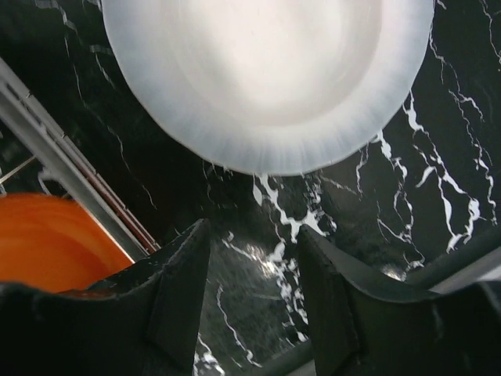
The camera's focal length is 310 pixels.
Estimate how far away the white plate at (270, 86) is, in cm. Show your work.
Physical size ≈ 18.4 cm
Edge pixels: (130, 87), (410, 87)
Apparent size = 410 - 130 = 280 px
Depth = focal length · physical size / apparent size = 310 · 18.4 / 280 = 20.4 cm
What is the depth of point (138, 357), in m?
0.07
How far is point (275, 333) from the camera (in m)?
0.27
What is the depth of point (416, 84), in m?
0.25
